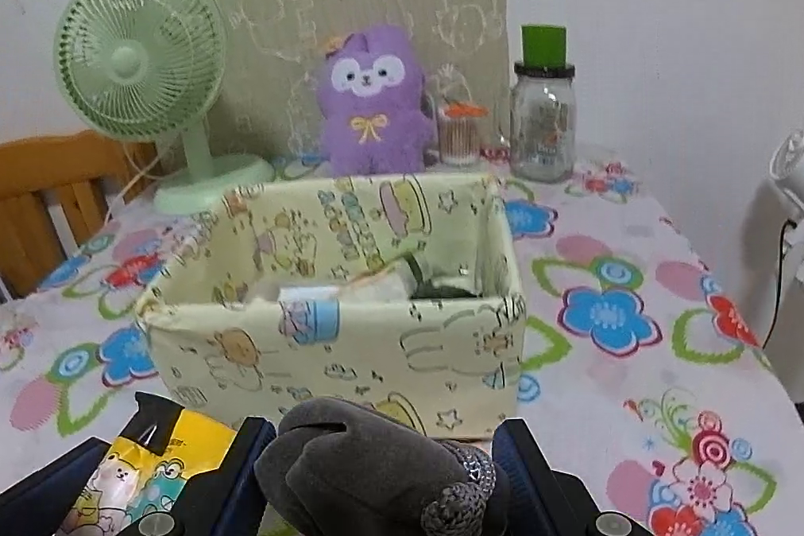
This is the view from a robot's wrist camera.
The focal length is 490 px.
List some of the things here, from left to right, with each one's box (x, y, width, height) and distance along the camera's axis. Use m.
- yellow storage box: [136, 173, 390, 266], 0.230 m
- purple plush toy: [317, 25, 117, 152], 0.546 m
- clear plastic container: [437, 102, 52, 64], 0.580 m
- glass jar: [510, 63, 67, 120], 0.503 m

